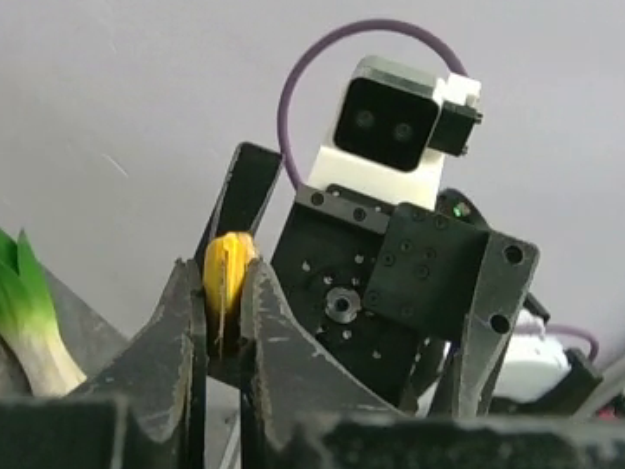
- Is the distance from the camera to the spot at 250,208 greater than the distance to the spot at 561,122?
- no
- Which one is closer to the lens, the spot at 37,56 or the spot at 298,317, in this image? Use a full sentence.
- Looking at the spot at 37,56 and the spot at 298,317, what sits nearer the lens is the spot at 298,317.
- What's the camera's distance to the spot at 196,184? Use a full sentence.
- The photo places the spot at 196,184 at a depth of 89.9 cm.
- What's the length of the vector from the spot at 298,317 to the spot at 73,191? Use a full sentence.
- Measured point to point, the spot at 298,317 and the spot at 73,191 are 69.8 cm apart.
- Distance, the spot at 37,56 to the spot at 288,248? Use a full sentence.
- A straight line from the spot at 37,56 to the spot at 288,248 would be 69.6 cm long.
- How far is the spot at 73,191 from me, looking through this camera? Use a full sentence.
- In this image, the depth of the spot at 73,191 is roughly 91.5 cm.
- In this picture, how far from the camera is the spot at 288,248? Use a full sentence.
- In this image, the depth of the spot at 288,248 is roughly 31.5 cm.
